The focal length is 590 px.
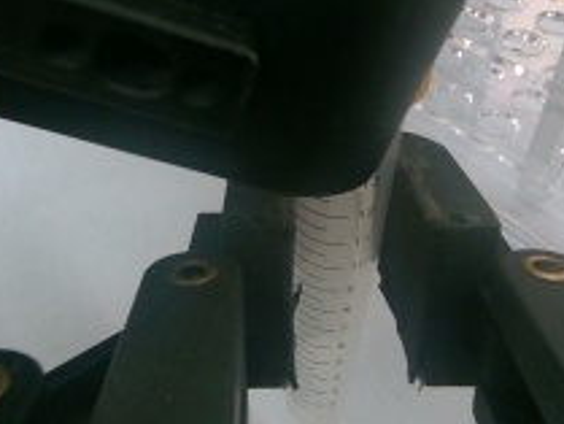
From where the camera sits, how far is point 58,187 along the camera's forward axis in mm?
259

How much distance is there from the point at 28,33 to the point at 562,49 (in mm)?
195

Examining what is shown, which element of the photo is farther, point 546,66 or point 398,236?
point 546,66

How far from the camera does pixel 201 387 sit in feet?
0.20

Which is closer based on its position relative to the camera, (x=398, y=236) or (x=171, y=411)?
(x=171, y=411)

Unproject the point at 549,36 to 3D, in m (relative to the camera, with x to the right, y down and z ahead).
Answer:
(0.100, -0.066, 0.215)

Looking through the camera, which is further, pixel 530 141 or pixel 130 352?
pixel 530 141

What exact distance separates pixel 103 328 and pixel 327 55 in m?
0.19

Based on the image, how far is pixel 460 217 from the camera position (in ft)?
0.28

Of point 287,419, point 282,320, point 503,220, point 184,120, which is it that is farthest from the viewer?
point 503,220

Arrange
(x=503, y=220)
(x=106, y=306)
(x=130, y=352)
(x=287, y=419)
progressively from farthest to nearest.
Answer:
(x=503, y=220), (x=106, y=306), (x=287, y=419), (x=130, y=352)

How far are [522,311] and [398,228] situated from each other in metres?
0.03

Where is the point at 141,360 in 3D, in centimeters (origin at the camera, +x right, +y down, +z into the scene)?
(-1.5, 1.6, 6.6)

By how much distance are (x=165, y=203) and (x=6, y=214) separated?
66 mm

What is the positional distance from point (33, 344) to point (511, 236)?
0.19 metres

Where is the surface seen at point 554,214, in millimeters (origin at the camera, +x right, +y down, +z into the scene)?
(108, 1, 230)

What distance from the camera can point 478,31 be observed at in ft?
0.73

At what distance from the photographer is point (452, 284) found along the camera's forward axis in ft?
0.29

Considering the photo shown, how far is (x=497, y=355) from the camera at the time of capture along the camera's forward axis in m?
0.09

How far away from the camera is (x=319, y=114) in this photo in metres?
0.05

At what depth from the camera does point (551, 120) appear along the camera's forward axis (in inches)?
8.17

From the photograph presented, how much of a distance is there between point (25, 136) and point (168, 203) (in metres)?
0.09

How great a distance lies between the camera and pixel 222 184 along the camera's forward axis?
0.861 ft
